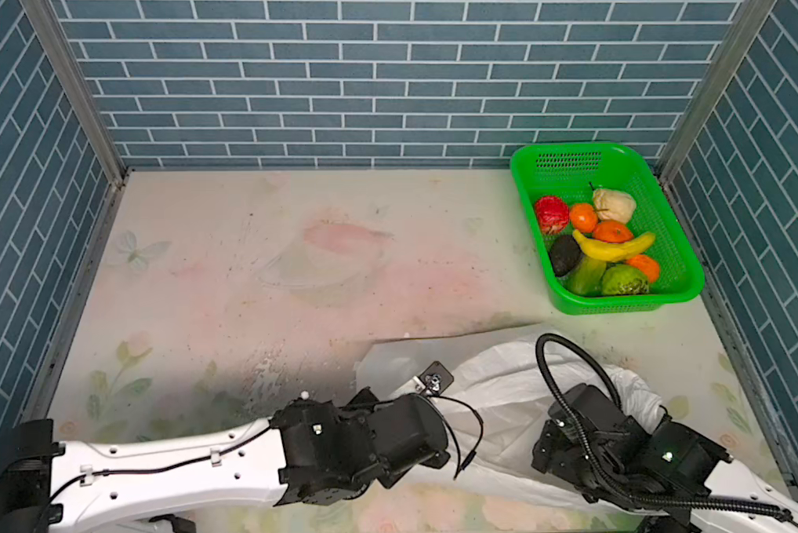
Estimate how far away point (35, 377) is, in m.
0.985
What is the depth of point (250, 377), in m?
0.937
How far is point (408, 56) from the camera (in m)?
1.071
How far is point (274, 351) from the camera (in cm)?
97.0
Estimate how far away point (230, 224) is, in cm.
115.4
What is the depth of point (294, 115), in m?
1.168
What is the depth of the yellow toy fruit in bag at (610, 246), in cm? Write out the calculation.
Edges: (576, 244), (644, 248)
True size: about 12.4 cm
Apparent size = sqrt((644 - 576)^2 + (248 - 244)^2) = 68 px
Focal length: about 580 px
Depth = focal length * true size / apparent size = 580 * 12.4 / 68 = 105.8 cm
